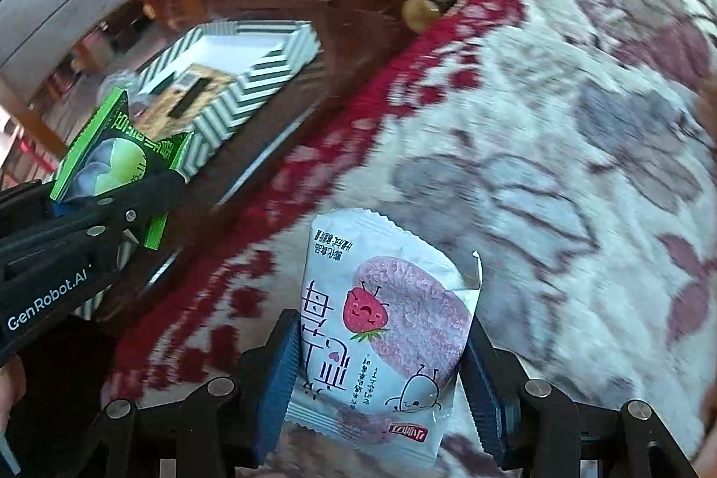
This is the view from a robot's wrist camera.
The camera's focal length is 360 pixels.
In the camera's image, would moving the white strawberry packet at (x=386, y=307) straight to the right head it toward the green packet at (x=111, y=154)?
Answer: no
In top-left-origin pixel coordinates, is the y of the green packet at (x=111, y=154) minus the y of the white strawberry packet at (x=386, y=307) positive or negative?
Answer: negative
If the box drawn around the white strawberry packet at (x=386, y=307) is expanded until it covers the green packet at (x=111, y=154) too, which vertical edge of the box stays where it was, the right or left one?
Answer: right
